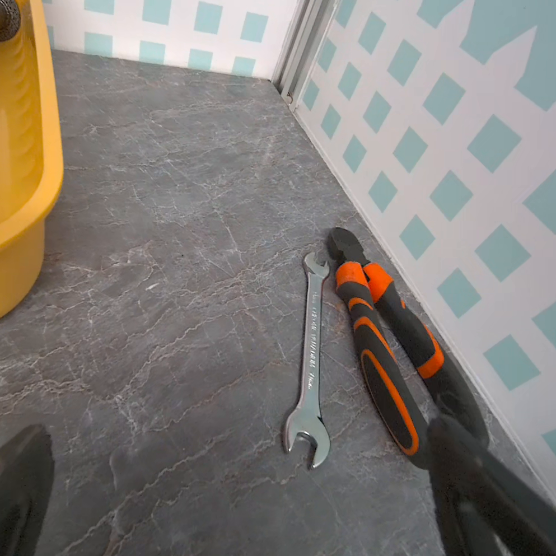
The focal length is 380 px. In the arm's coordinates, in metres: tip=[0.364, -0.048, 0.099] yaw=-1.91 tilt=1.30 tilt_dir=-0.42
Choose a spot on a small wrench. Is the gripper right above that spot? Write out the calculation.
Small wrench: at (305, 424)
Spot straight below the gripper: (180, 538)
Error right in the picture ≈ 0.059 m
Error up in the picture ≈ 0.047 m
Picture right, in the arm's axes = (cos(yaw), sin(yaw)) = (cos(-1.91), sin(-1.91)) = (-0.333, -0.943)
Picture up, in the arm's axes = (-sin(yaw), cos(yaw)) = (0.943, -0.333)
Move = error right * picture right + error up * picture up = 0.059 * (-0.333, -0.943) + 0.047 * (0.943, -0.333) = (0.025, -0.071) m
Goal = tip + move = (0.364, -0.048) + (0.025, -0.071) = (0.389, -0.119) m
Length of the move = sqrt(0.025^2 + (-0.071)^2) = 0.075 m
Lined up (within 0.02 m)? 0.075 >= 0.02, so no
